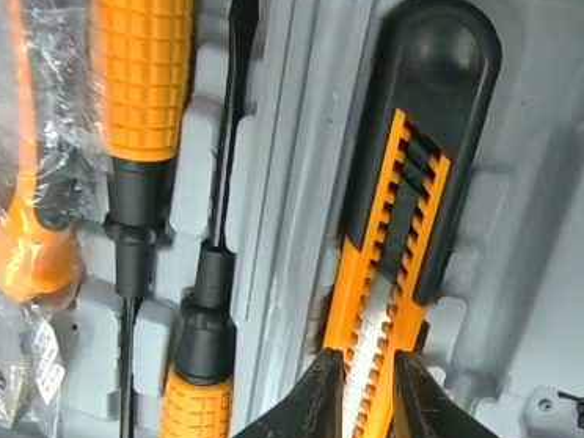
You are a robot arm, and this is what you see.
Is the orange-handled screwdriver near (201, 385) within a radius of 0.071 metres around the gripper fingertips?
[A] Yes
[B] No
A
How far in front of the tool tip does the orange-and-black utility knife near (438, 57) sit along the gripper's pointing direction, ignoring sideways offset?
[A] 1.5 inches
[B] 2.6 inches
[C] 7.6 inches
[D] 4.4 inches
A
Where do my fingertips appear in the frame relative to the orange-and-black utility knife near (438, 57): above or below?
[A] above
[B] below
B
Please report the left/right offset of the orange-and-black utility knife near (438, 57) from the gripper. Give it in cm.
Right by 1.5 centimetres.
